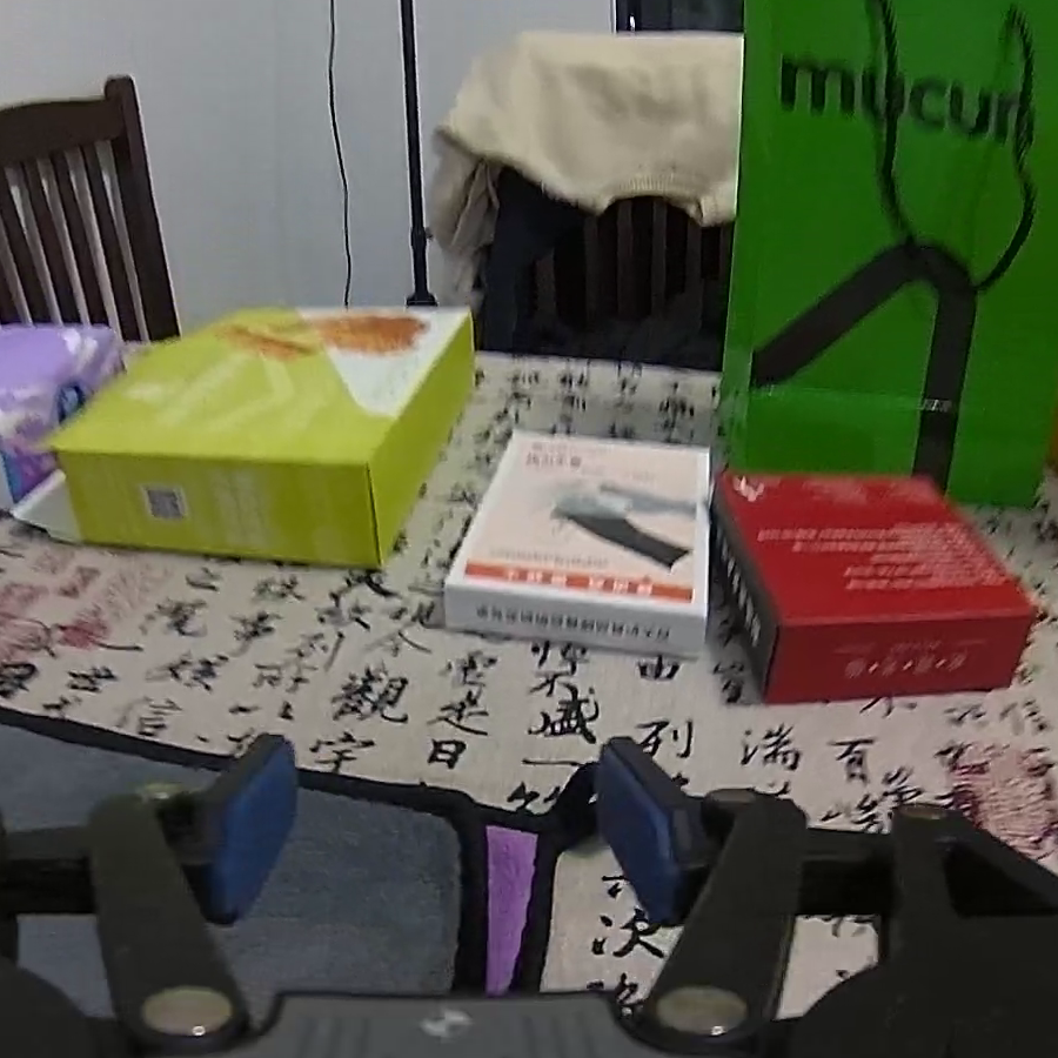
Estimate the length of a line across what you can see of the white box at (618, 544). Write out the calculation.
Actual size ≈ 9.7 cm
Edge pixels: (469, 528), (708, 554)
Size in the image = sqrt((708 - 469)^2 + (554 - 528)^2) = 240 px
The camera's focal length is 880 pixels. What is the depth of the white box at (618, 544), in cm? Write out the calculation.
Distance = focal length * actual size / size in the image = 880 * 9.7 / 240 = 35.6 cm
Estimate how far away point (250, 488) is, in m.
0.363
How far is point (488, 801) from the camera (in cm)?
26.0
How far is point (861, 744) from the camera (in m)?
0.270
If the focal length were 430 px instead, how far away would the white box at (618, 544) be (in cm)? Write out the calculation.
Distance = focal length * actual size / size in the image = 430 * 9.7 / 240 = 17.4 cm
